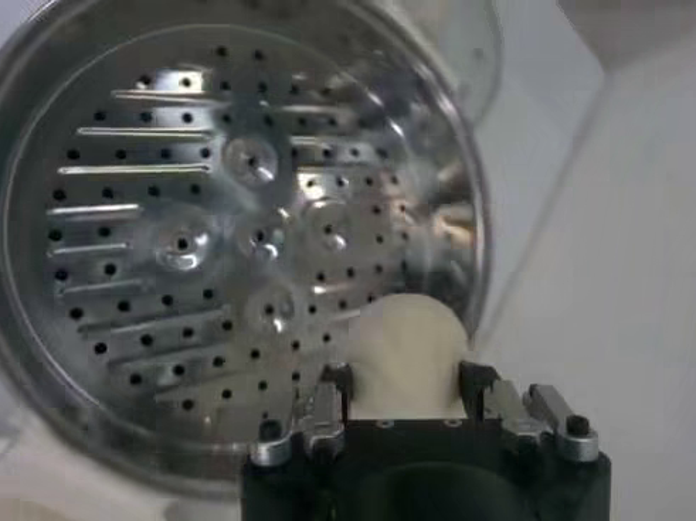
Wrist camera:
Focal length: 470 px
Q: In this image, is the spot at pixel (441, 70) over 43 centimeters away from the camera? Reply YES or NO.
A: NO
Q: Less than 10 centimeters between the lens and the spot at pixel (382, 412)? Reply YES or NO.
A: NO
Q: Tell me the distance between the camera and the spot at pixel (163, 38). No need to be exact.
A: 31 centimeters.
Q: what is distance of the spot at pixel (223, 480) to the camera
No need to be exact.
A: 25 centimeters from the camera.
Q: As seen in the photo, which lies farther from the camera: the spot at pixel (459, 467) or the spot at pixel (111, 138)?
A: My answer is the spot at pixel (111, 138).
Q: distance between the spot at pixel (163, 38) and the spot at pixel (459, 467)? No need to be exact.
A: I get 30 centimeters.
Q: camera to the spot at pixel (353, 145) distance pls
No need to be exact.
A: Somewhere near 36 centimeters.
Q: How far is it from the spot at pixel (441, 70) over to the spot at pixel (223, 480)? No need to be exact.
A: 29 centimeters or so.
